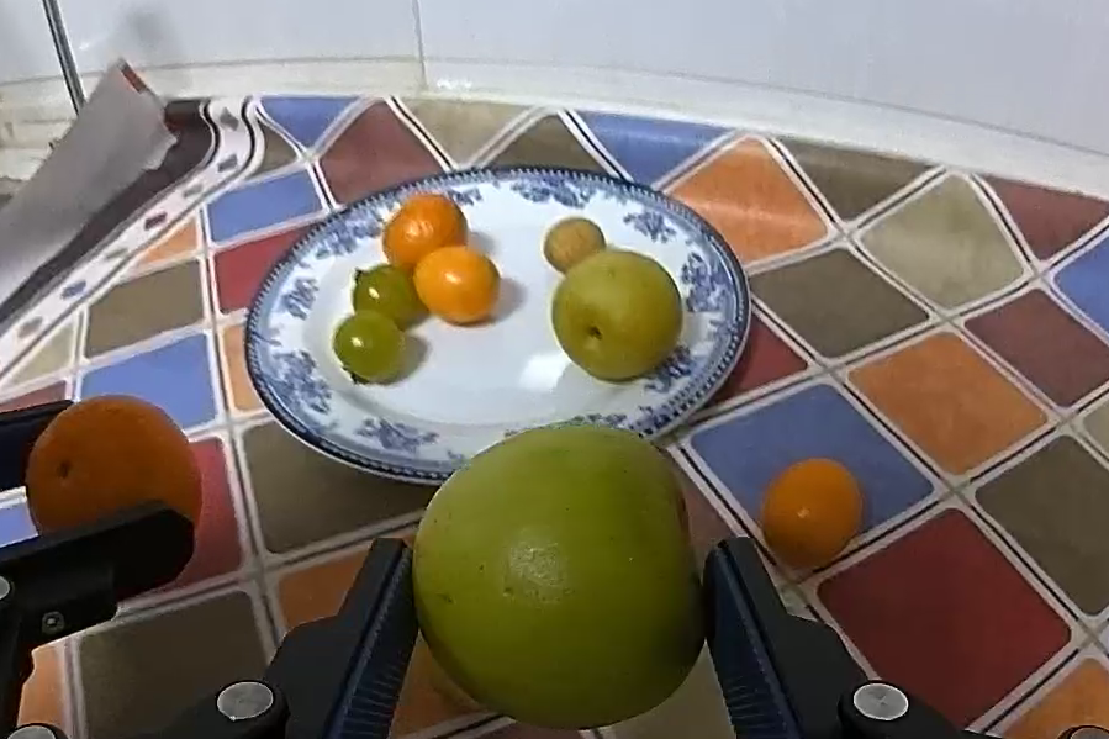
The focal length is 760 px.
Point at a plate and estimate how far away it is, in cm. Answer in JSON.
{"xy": [302, 401], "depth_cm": 28.0}
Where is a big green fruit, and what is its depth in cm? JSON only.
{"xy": [556, 575], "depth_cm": 9.7}
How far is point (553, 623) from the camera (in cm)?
9.6
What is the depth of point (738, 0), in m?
0.360
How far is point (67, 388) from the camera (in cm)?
30.7
